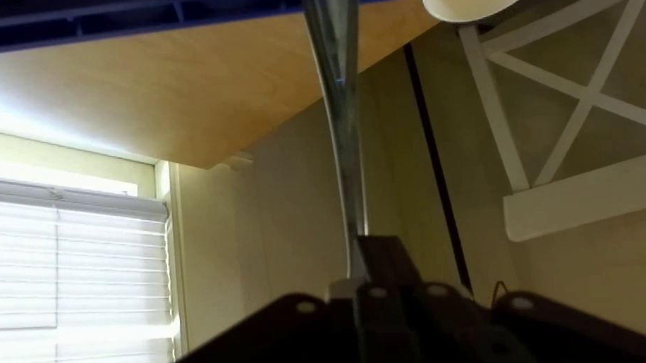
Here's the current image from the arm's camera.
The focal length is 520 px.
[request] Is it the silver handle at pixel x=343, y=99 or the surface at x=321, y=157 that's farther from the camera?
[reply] The surface at x=321, y=157.
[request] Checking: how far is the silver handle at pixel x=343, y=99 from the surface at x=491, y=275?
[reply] 1072 millimetres.
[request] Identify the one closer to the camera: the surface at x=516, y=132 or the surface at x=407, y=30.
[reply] The surface at x=407, y=30.
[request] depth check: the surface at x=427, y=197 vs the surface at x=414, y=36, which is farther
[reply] The surface at x=427, y=197.
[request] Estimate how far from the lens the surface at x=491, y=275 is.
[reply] 1154 millimetres.
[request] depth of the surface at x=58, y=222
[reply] 719 millimetres.
